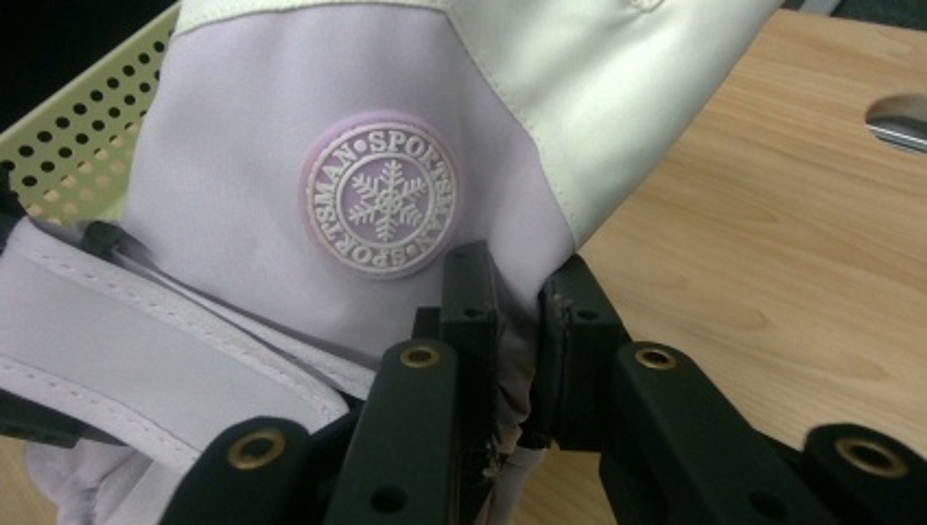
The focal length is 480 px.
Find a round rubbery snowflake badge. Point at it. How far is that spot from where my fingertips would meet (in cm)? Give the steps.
Where the fingertips would meet: at (500, 289), depth ≈ 11.2 cm
Round rubbery snowflake badge: at (379, 195), depth ≈ 9.0 cm
Forward = object depth - fingertip depth = 9.0 - 11.2 = -2.2 cm
Right of the fingertips ≈ -2.5 cm
Down from the fingertips ≈ -1.9 cm
Distance = sqrt(forward^2 + right^2 + down^2) = sqrt((-2.2)^2 + (-2.5)^2 + (-1.9)^2) = 3.8 cm
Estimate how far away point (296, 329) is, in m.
0.096
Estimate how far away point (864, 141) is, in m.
0.282
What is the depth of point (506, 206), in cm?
9.8
